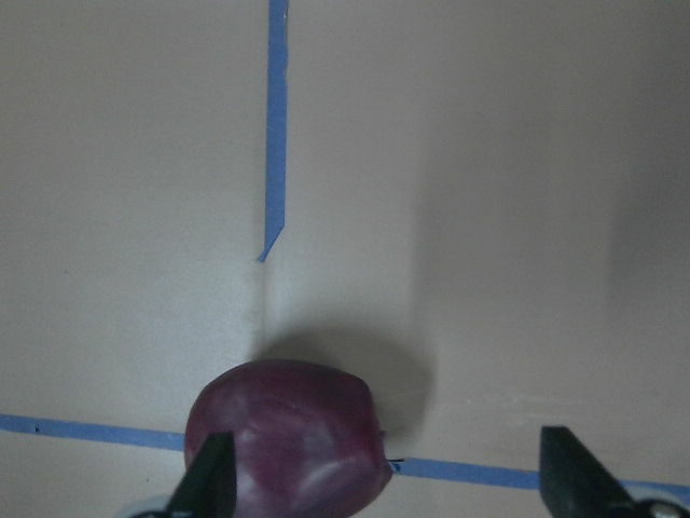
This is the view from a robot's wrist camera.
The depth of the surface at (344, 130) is 9.3 inches.
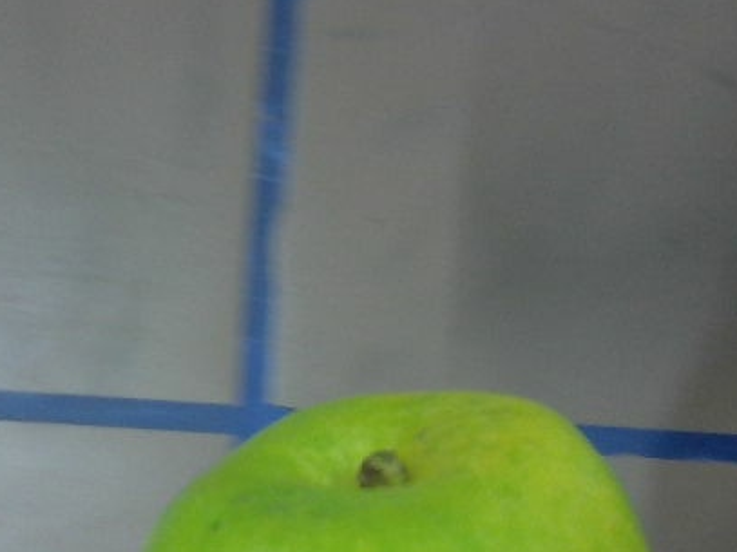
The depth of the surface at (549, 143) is 10.0 inches.
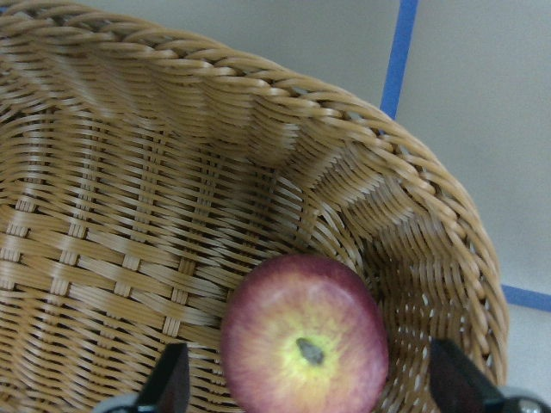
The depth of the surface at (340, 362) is 7.0 inches.
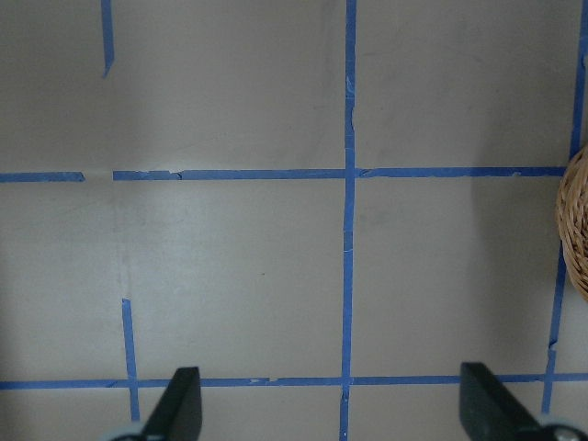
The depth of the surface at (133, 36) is 16.7 inches.
